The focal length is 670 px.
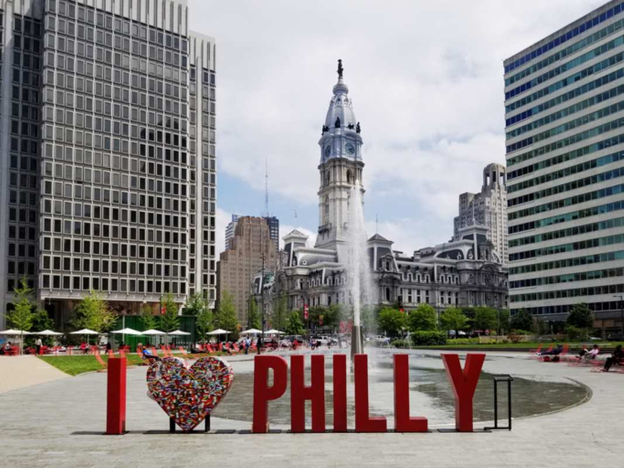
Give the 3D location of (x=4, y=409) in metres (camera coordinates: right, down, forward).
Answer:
(-9.07, 5.18, 19.89)

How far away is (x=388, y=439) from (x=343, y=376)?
6.53 feet

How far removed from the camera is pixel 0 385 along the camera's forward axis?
28.9 meters

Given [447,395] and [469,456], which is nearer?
[469,456]

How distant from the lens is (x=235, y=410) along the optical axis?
19.9 metres

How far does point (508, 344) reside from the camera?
251 ft

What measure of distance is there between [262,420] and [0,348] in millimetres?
58295

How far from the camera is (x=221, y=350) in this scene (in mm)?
69688

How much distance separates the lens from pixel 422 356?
57.2 metres

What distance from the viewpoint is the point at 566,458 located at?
39.1 ft

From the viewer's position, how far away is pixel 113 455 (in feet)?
40.7

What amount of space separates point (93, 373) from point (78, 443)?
2522cm

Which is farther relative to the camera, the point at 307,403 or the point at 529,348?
the point at 529,348

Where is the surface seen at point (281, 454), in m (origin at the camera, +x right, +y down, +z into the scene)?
(-0.56, 4.05, 12.38)

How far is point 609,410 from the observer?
61.4ft

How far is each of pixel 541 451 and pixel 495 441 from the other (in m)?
1.25

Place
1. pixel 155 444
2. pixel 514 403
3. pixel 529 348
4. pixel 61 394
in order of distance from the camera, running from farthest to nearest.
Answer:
pixel 529 348 → pixel 61 394 → pixel 514 403 → pixel 155 444

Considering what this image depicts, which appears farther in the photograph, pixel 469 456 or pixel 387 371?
pixel 387 371

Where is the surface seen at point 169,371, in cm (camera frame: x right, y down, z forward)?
(-325, 312, 1536)

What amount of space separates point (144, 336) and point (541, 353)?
44906 millimetres

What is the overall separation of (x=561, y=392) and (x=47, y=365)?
32.4 meters

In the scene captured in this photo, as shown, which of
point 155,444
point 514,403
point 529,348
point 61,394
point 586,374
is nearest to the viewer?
point 155,444

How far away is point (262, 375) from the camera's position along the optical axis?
15.3m
